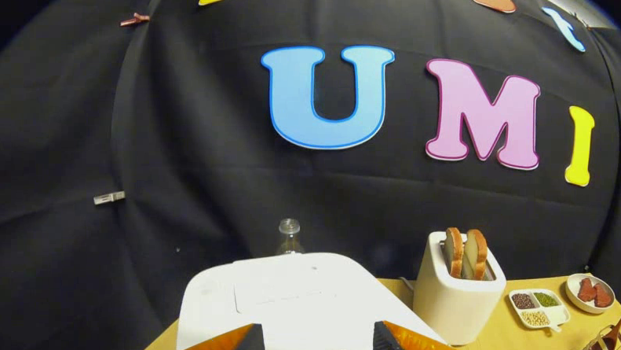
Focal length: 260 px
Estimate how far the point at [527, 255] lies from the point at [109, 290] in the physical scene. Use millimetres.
1299 mm
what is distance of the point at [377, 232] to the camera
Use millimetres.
604 mm
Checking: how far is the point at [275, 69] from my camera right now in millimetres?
592 mm
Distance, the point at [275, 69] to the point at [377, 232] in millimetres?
536 mm
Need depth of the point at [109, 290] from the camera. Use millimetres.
539 mm
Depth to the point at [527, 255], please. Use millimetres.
481 mm
